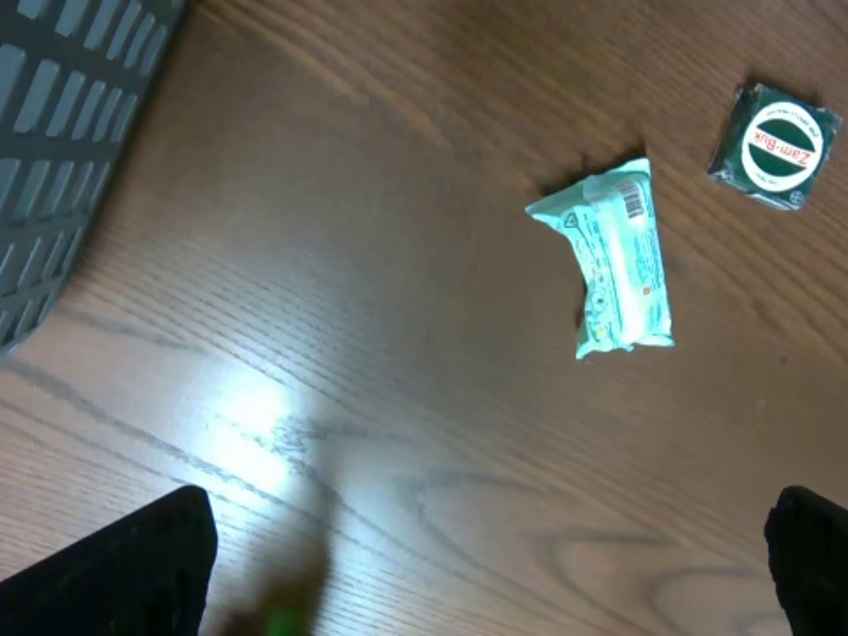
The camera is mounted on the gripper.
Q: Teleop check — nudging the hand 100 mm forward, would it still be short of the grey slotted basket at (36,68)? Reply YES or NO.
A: YES
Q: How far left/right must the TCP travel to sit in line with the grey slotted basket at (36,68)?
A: Something like 158 mm left.
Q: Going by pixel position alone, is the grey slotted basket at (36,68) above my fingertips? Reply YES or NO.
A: YES.
